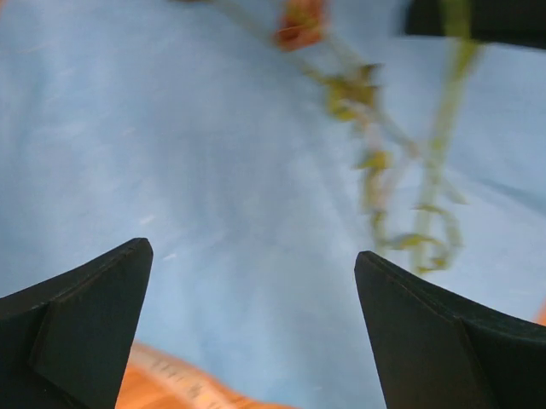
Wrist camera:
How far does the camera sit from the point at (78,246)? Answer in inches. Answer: 12.4 in
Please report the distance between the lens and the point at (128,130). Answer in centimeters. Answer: 30.7 cm
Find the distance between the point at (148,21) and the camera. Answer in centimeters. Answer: 29.6 cm
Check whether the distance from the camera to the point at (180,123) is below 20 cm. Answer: Nope
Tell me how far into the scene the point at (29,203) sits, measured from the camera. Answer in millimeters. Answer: 303 mm
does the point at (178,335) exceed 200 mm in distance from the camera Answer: Yep
